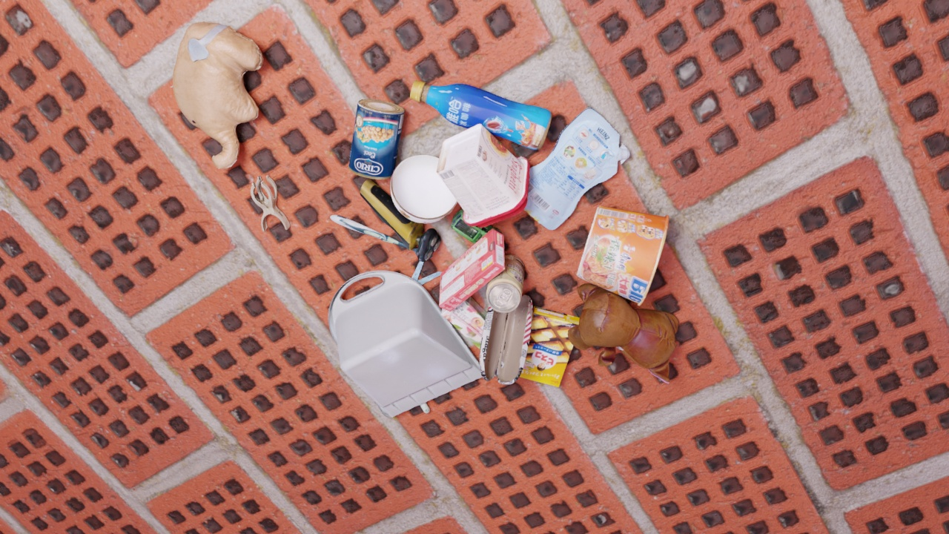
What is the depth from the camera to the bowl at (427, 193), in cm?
111.2
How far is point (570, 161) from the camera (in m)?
1.070
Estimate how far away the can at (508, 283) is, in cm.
114.3
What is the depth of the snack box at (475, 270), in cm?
114.3
